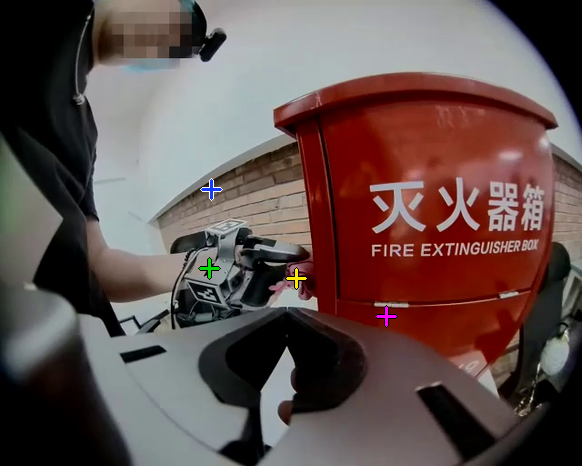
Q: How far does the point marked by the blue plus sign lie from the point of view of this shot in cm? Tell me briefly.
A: It's roughly 81.2 cm from the lens.
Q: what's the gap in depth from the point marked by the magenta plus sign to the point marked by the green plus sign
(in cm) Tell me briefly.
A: Around 6.7 cm deeper.
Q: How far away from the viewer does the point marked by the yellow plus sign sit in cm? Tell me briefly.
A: That's 18.9 cm.
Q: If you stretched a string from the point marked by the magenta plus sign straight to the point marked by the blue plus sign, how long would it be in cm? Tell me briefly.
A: Approximately 101.4 cm.
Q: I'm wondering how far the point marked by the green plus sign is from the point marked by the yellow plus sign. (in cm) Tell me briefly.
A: ~13.2 cm
